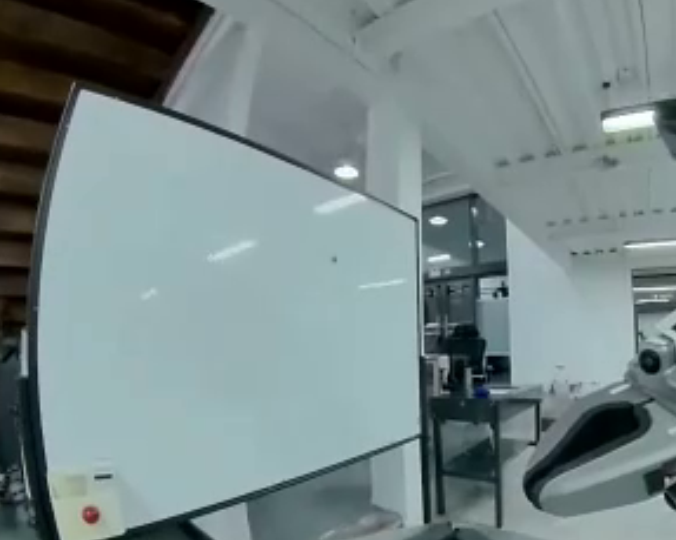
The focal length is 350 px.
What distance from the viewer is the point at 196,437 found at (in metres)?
0.73

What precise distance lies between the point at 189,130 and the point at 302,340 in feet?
1.92

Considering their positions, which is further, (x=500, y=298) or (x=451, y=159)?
(x=500, y=298)

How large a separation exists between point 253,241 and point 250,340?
24.3cm

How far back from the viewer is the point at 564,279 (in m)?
4.17

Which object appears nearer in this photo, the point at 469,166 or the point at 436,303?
the point at 469,166

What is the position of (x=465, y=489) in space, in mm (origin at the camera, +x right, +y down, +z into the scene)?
(901, 1656, 2231)

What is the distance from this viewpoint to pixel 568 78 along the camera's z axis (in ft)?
6.31

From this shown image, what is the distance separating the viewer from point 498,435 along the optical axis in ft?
5.76

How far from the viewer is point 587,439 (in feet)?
0.58

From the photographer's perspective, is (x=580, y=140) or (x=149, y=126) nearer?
(x=149, y=126)

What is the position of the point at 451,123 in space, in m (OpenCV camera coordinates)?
(0.777, -1.114, 2.569)

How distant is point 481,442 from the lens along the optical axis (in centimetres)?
244.8

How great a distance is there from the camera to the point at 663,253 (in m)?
3.48

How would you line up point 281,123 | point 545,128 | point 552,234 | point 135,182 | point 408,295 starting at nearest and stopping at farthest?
1. point 135,182
2. point 408,295
3. point 545,128
4. point 281,123
5. point 552,234

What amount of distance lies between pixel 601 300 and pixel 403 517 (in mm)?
3993

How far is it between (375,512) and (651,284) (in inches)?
178.67

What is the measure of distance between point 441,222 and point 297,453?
4.47 m

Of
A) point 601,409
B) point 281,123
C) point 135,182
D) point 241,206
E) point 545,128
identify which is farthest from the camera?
point 281,123

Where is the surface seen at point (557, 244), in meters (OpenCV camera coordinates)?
(2.833, -0.468, 4.190)

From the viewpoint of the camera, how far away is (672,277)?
3370 mm

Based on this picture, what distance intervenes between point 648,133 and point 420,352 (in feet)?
8.77

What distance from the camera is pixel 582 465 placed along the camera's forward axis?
0.479 ft
